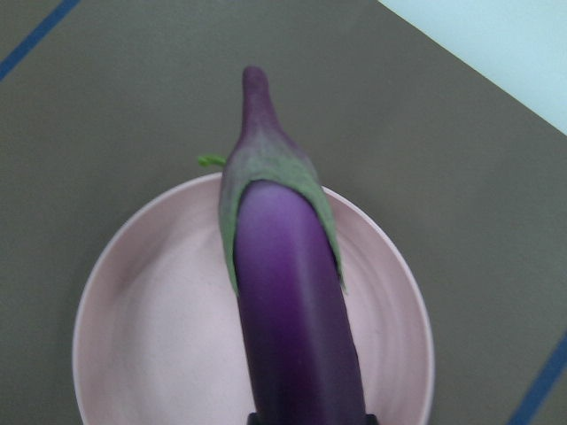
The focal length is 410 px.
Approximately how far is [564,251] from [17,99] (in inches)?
14.87

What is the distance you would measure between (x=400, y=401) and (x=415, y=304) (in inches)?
2.11

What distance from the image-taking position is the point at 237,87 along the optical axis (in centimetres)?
28.1

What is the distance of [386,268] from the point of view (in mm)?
237

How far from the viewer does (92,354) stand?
23.7cm

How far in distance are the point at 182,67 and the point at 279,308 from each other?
21.1cm

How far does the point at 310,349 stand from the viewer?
0.134m

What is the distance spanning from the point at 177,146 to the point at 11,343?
165 mm

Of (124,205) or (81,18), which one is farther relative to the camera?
(81,18)

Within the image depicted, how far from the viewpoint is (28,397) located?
0.255 m

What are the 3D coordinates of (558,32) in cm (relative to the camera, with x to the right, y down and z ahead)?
(19.3, -12.8, 28.7)

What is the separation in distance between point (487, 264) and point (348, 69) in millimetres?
156

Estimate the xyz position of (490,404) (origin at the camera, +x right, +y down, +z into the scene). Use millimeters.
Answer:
(123, 113, 244)

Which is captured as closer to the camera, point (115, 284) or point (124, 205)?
point (115, 284)

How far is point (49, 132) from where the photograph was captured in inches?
11.07

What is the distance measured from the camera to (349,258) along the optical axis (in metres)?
0.251

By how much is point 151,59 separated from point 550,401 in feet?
1.101

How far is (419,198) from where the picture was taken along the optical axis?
0.868 ft

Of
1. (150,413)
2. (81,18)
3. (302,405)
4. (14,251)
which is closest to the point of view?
(302,405)

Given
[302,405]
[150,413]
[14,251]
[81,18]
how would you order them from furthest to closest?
1. [81,18]
2. [14,251]
3. [150,413]
4. [302,405]

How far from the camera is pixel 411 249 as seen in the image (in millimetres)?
259

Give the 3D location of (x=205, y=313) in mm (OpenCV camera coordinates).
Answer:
(-48, 61, 251)

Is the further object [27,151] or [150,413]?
[27,151]
